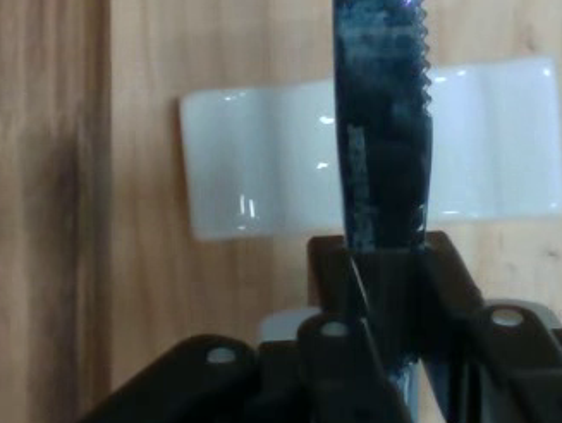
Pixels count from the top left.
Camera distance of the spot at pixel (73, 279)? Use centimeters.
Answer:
20.1 centimeters.
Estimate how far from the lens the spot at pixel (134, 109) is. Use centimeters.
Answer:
31.1 centimeters.
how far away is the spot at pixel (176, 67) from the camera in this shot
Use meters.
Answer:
0.309 meters.
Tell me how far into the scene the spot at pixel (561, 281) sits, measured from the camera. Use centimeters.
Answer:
28.8 centimeters.
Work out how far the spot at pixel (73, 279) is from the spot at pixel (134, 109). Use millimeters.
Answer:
119 millimeters.
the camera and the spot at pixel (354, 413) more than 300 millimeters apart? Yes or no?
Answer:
No.
